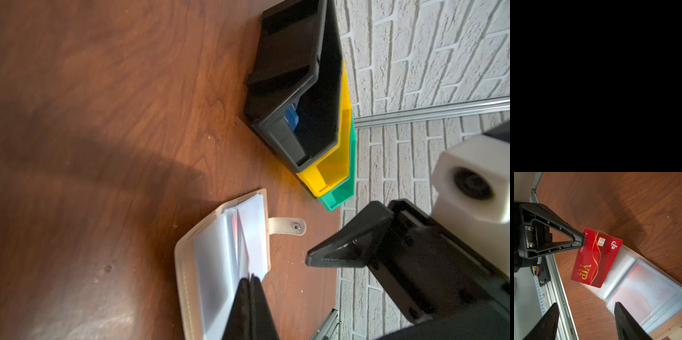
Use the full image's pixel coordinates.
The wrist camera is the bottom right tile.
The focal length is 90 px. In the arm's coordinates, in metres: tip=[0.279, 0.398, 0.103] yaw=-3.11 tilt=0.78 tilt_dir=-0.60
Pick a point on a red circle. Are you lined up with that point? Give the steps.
Red circle: pixel (633, 302)
Where the gripper would land, going straight down: (617, 283)
Gap right in the image: about 0.025 m
Gap up in the image: about -0.024 m
Image right, in the arm's axes = (cos(yaw), sin(yaw)) = (cos(-3.11), sin(-3.11)) = (-1.000, -0.032)
Image up, in the arm's axes = (-sin(yaw), cos(yaw)) = (0.032, -1.000)
Move = gap right * image right + gap up * image up = 0.025 * (-1.000, -0.032) + (-0.024) * (0.032, -1.000) = (-0.026, 0.023) m
New position = tip + move = (0.279, 0.398) + (-0.026, 0.023) = (0.253, 0.421) m
Length of the move = sqrt((-0.026)^2 + 0.023^2) = 0.035 m
Lined up (within 0.02 m)? 0.035 >= 0.02, so no
